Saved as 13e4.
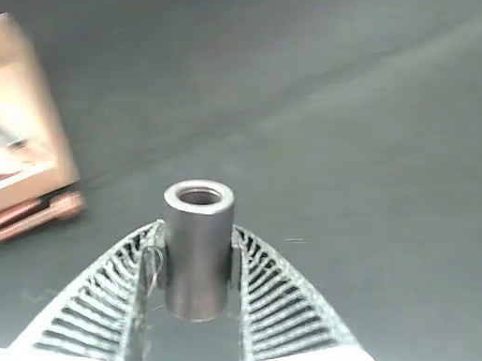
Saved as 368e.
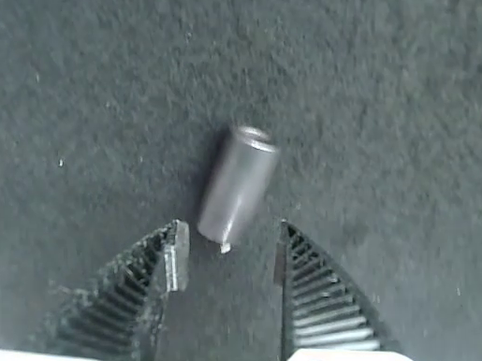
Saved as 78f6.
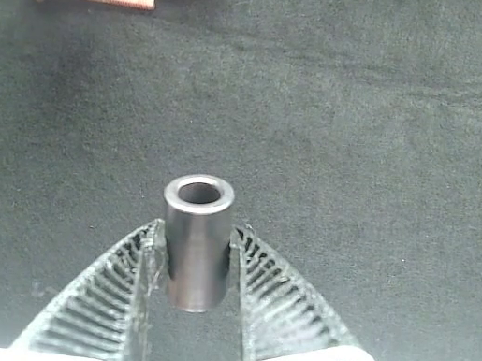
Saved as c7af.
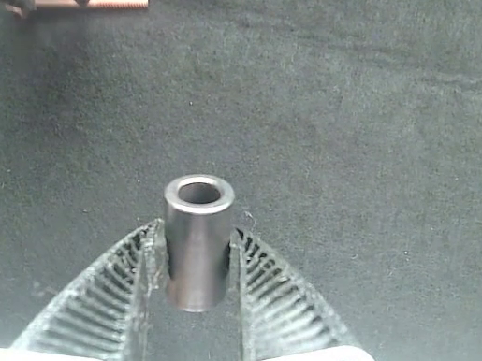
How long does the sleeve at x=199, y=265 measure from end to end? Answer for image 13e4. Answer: About 4.3 cm.
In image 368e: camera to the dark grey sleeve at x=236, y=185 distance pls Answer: About 13.7 cm.
